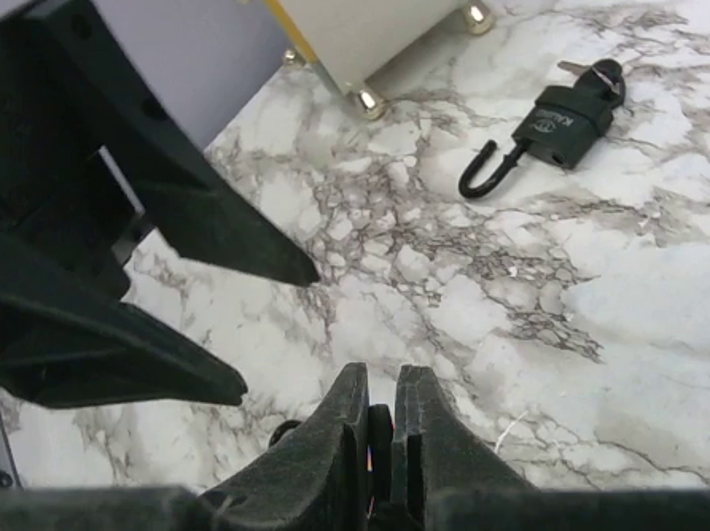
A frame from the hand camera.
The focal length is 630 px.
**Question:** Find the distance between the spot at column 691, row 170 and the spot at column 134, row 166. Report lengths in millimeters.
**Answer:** Around 322 millimeters

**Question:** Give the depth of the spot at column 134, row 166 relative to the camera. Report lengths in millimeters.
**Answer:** Around 232 millimeters

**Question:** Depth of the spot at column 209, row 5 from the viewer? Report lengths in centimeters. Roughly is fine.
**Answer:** Around 73 centimeters

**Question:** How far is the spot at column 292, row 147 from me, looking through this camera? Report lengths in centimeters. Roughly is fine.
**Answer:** Around 65 centimeters

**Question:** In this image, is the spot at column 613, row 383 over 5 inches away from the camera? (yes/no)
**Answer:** Yes

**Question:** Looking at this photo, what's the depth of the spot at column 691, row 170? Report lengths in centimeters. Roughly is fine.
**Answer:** Around 37 centimeters

